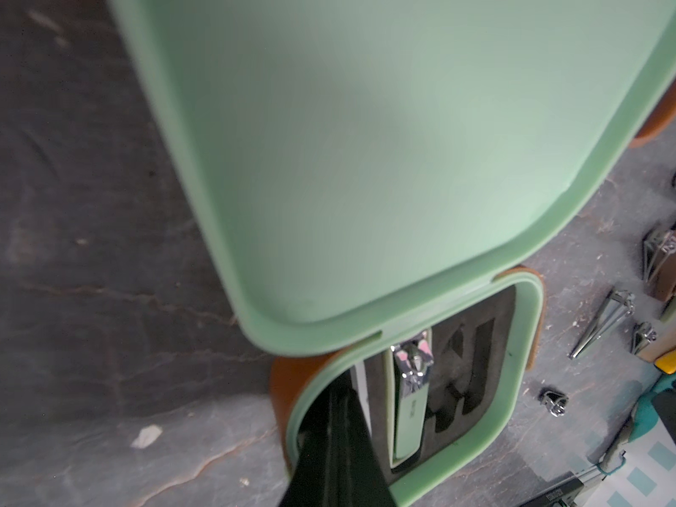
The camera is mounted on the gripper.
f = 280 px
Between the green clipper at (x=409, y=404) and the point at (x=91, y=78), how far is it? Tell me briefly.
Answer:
It's about 4.8in.
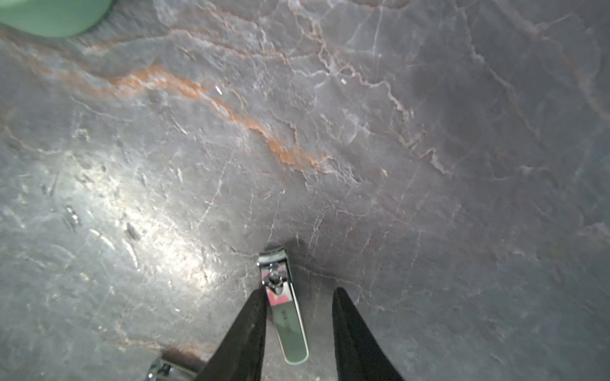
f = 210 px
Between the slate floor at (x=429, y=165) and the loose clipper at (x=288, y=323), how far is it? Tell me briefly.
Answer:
It's about 3.7in.
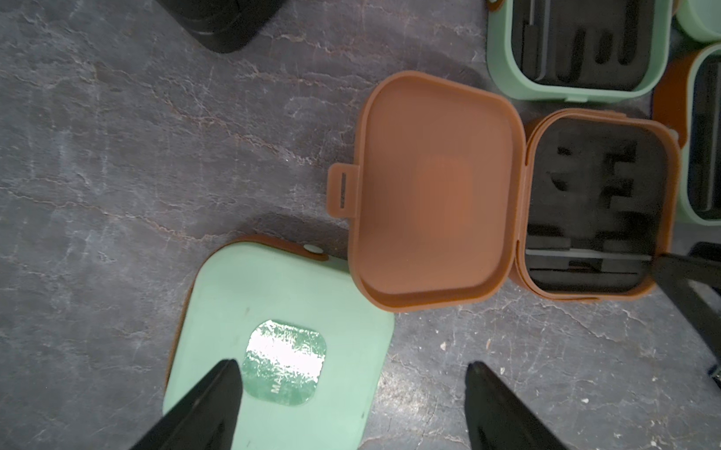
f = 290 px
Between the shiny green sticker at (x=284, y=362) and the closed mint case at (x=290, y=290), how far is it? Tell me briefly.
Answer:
It's about 1.4in.
